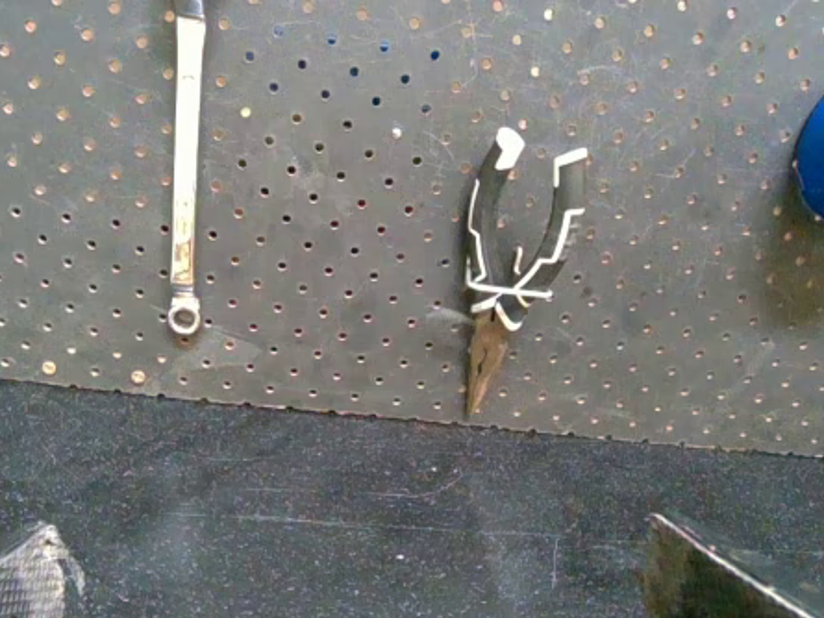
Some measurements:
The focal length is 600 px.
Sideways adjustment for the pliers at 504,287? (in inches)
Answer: right 3.0
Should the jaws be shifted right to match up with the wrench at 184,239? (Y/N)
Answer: N
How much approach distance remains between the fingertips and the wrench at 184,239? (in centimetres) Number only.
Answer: 24.1
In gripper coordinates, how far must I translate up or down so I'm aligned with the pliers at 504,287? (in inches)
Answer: down 2.0
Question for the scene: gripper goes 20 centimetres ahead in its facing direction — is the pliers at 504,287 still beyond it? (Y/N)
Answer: Y
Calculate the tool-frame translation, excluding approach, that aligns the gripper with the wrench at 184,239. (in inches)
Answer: left 3.9, then down 1.0
